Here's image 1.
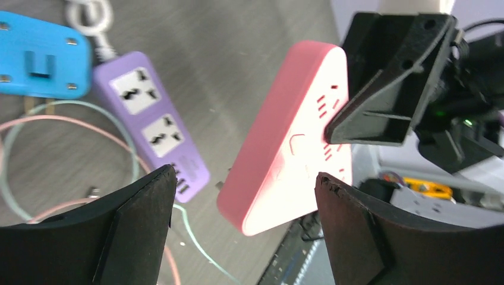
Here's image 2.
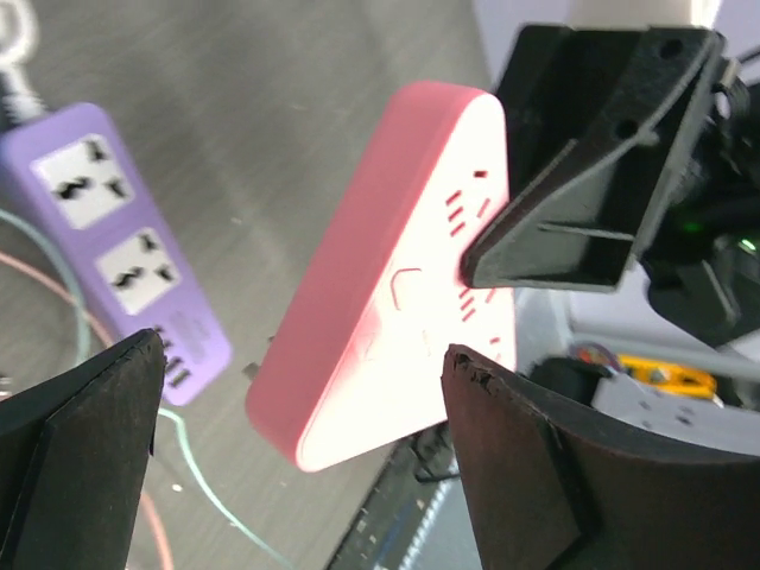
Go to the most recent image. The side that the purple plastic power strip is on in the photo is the left.
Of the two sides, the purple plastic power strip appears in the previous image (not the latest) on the left.
